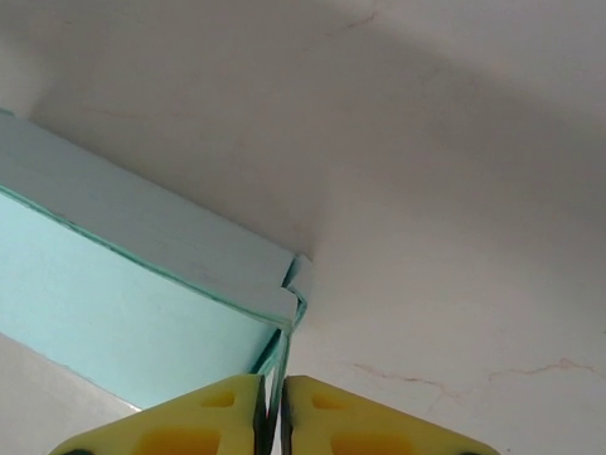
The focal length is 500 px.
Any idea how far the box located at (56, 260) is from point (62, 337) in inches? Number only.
0.8
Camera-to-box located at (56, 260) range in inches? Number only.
4.5
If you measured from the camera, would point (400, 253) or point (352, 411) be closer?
point (352, 411)
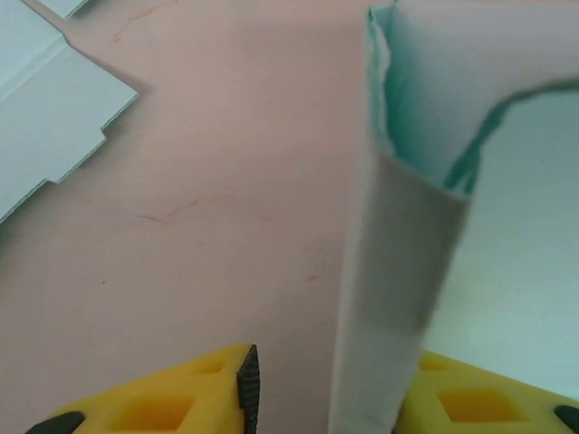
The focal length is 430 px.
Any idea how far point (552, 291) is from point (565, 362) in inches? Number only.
0.8
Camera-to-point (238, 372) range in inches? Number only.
3.1
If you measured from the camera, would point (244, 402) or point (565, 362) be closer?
point (244, 402)
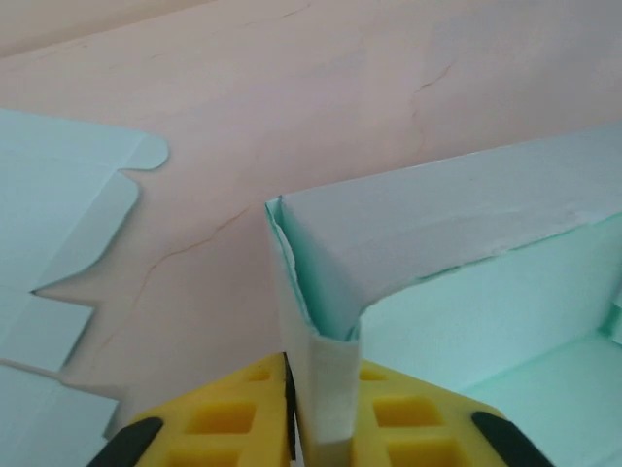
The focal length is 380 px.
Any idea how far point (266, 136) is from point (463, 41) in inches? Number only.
8.5
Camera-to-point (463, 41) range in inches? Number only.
14.0
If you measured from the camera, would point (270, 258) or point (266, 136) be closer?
point (270, 258)
